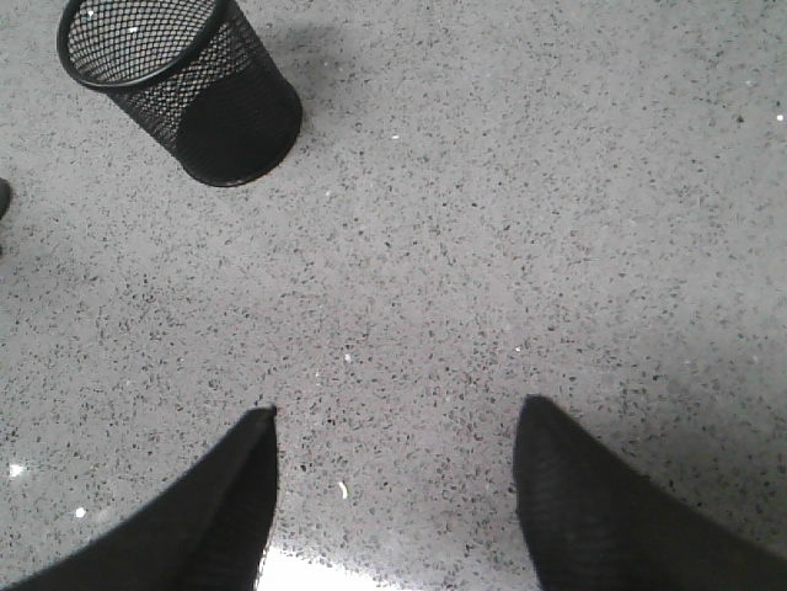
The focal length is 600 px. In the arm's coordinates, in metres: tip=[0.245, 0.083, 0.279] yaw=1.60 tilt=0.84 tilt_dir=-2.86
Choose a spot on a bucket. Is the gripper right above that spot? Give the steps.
Bucket: at (186, 86)
Spot straight below the gripper: (504, 510)
Gap right in the picture ≈ -0.119 m
Gap up in the picture ≈ 0.187 m
Picture right, in the arm's axes = (cos(yaw), sin(yaw)) = (cos(1.60), sin(1.60)) = (-0.029, 1.000)
Picture up, in the arm's axes = (-sin(yaw), cos(yaw)) = (-1.000, -0.029)
Move = gap right × picture right + gap up × picture up = -0.119 × (-0.029, 1.000) + 0.187 × (-1.000, -0.029) = (-0.184, -0.124) m
Goal = tip + move = (0.245, 0.083) + (-0.184, -0.124) = (0.061, -0.041) m
Length of the move = √((-0.184)² + (-0.124)²) = 0.222 m
Lined up (within 0.02 m)? 0.222 ≥ 0.02, so no
